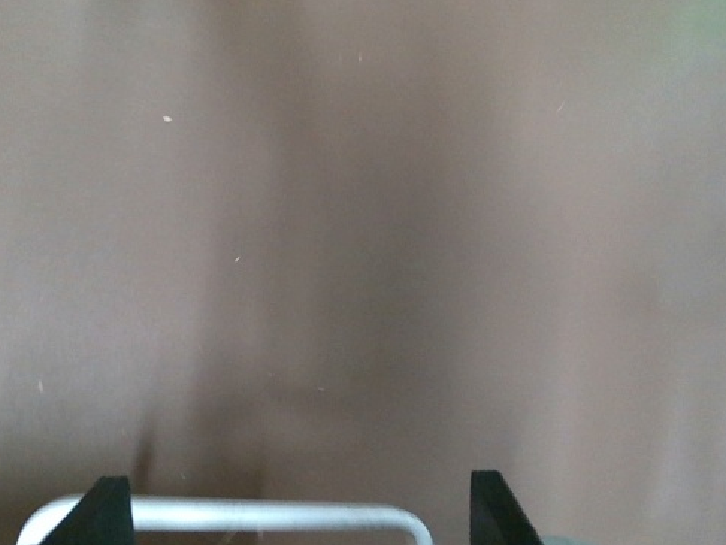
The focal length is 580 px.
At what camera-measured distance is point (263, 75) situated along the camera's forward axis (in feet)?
1.331

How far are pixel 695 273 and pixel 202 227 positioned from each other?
0.400m

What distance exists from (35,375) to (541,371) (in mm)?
350

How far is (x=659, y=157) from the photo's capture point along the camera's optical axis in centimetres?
50.1

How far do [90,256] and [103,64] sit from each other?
126 mm

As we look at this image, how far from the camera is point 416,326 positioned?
41.6cm

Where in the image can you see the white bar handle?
(244, 512)

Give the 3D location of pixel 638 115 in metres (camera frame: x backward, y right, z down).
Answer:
(-0.500, 0.227, -0.129)

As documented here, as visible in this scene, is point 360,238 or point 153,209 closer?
point 153,209

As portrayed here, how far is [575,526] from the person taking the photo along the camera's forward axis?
43.2 cm

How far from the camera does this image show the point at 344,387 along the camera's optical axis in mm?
394

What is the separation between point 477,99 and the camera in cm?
45.5

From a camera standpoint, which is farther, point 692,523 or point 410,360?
point 692,523

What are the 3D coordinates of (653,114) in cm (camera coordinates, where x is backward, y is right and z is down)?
(-50.5, 24.1, -13.1)

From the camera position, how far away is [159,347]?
36.0 cm

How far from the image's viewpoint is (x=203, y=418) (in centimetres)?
36.3

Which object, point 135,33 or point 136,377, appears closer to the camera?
point 136,377

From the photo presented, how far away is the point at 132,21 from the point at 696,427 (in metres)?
0.523
